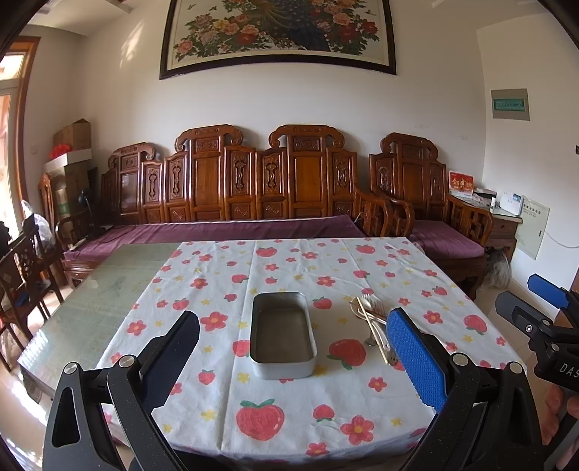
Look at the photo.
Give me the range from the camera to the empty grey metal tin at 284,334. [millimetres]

475 mm

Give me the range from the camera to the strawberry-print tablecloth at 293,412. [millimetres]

301 mm

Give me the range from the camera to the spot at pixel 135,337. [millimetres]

428 mm

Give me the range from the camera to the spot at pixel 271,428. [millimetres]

272 mm

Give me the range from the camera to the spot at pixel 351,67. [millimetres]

1326 mm

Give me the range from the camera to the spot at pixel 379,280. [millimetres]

665 mm

